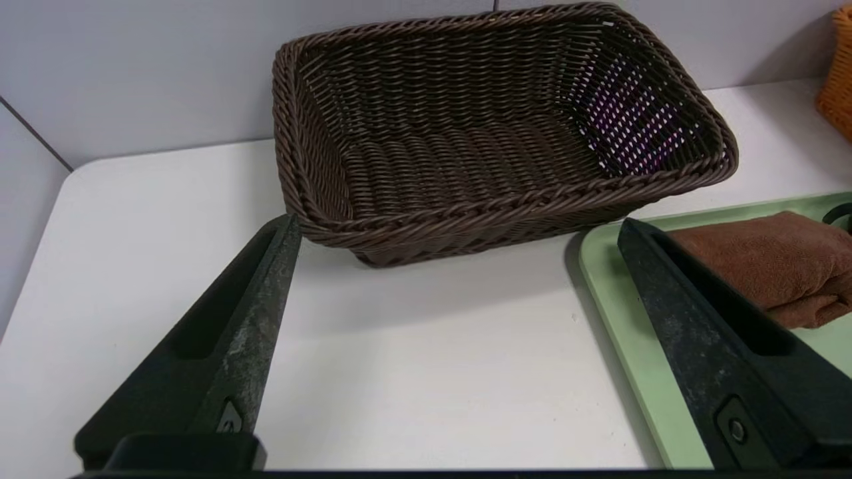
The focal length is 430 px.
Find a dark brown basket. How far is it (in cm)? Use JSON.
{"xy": [483, 130], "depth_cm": 41.0}
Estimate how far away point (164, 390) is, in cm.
6.7
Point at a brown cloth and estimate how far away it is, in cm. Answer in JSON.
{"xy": [779, 255], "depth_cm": 27.3}
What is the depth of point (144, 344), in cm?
30.2
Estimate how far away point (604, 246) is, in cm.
34.0
